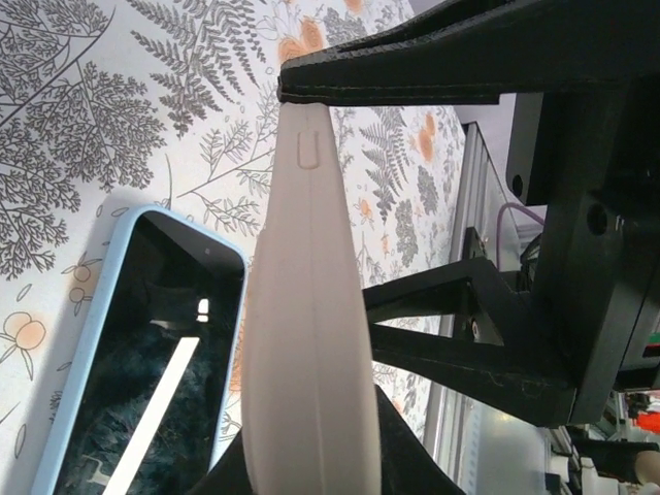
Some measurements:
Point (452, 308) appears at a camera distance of 7.0 inches.
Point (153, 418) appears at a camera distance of 7.3 inches.
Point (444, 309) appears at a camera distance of 6.9 inches.
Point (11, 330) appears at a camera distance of 6.1 inches.
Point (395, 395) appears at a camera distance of 15.6 inches.
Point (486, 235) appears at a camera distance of 27.2 inches.
